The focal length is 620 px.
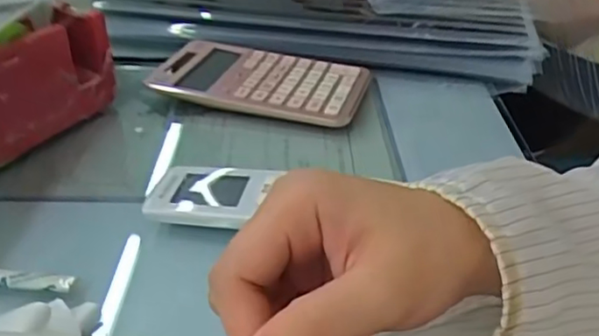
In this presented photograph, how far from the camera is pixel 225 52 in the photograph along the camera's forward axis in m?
0.607

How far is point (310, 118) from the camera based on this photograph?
492 mm

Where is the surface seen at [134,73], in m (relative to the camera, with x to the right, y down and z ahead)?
(-0.157, -0.090, 0.591)

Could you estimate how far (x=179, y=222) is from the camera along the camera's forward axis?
37.6 cm

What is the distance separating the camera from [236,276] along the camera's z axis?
210mm

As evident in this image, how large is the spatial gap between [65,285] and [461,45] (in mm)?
417

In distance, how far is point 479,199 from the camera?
0.234 m

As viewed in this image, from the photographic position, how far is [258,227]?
0.214m

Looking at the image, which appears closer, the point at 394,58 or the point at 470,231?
the point at 470,231

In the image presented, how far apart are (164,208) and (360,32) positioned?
0.317 metres

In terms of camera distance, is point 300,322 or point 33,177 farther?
point 33,177

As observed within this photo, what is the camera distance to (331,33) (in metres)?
0.603

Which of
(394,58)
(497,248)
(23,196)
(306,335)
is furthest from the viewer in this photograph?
(394,58)

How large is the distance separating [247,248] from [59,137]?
1.065 feet

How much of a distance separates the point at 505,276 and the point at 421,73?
0.383 meters

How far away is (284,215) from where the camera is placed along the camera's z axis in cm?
21.5

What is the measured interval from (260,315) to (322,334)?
25mm

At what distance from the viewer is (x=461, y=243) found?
0.714 ft

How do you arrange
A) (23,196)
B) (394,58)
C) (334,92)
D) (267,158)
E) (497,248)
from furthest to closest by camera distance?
(394,58), (334,92), (267,158), (23,196), (497,248)

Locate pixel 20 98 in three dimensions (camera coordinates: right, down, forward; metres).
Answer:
(-0.197, -0.049, 0.438)

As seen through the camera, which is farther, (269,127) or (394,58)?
(394,58)

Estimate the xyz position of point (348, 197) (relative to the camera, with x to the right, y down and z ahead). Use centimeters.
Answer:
(1.7, 1.0, 22.0)

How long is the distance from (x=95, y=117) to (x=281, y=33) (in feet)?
0.675
